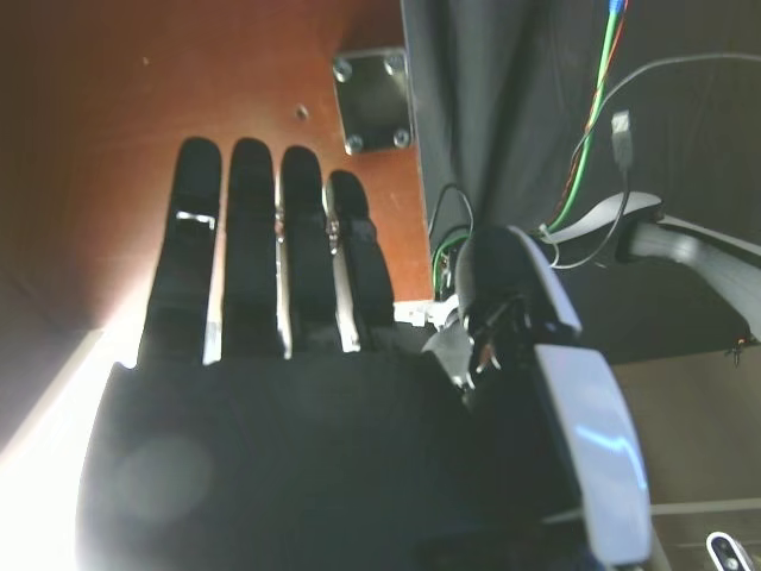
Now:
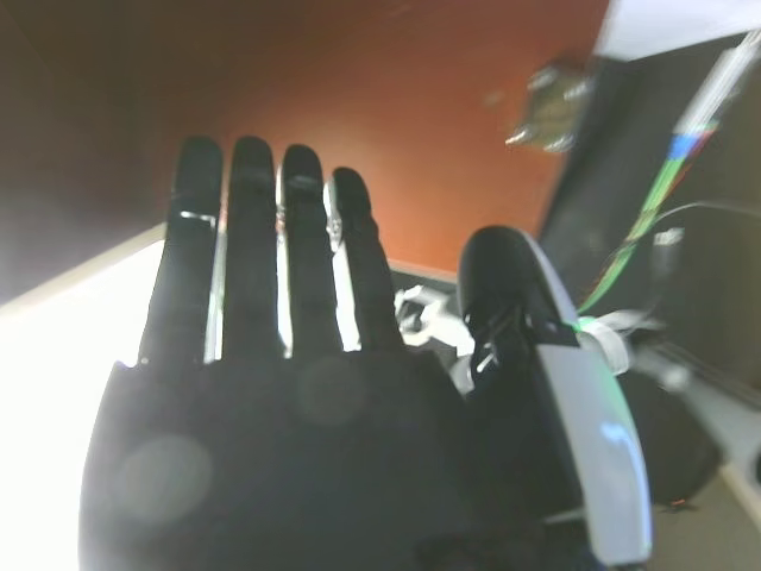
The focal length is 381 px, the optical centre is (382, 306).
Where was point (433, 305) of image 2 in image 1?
hidden
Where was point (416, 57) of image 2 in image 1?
[198, 113]
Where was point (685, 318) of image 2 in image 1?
[702, 155]
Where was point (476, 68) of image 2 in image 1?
[264, 95]
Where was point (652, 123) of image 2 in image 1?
out of view
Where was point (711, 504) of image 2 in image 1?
out of view
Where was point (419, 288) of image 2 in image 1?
hidden
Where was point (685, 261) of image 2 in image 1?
[684, 93]
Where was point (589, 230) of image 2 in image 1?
[561, 102]
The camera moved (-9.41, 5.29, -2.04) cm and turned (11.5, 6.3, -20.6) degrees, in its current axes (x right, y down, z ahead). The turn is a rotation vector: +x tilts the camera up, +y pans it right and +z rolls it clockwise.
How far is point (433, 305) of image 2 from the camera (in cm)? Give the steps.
In image 1: hidden, so can't triangulate
Estimated depth ≈ 37.3 cm
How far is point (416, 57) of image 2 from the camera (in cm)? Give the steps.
In image 1: (198, 113)
Lens distortion: small
Without the rotation = (198, 113) rotated by (-11.5, -6.3, 20.6) degrees = (229, 138)
Parallax in x = 229 - 416 = -187 px
Pixels from centre = 229 - 382 = -153 px
Depth = (focal length * move right - pixels from centre * move ahead) / parallax = (381 * (-9.41) - (-153) * (-2.04)) / (-187) = (-3585.21 - 312.12) / (-187) = -3897.33 / (-187) = 20.8 cm
